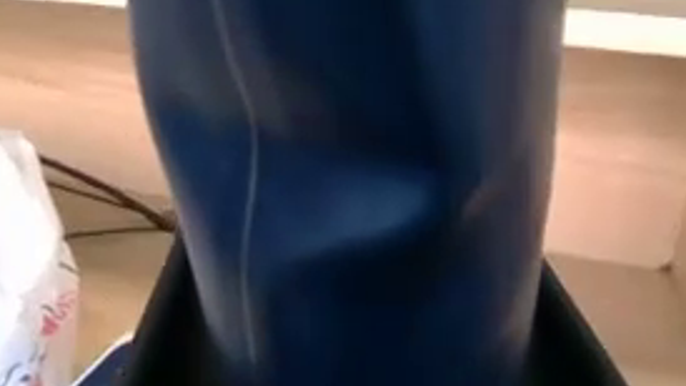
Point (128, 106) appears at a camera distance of 593 mm.
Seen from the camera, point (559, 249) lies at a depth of 573 mm.
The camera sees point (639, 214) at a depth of 550 mm.
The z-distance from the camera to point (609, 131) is 536 mm.
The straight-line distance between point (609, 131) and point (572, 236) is 77 mm.
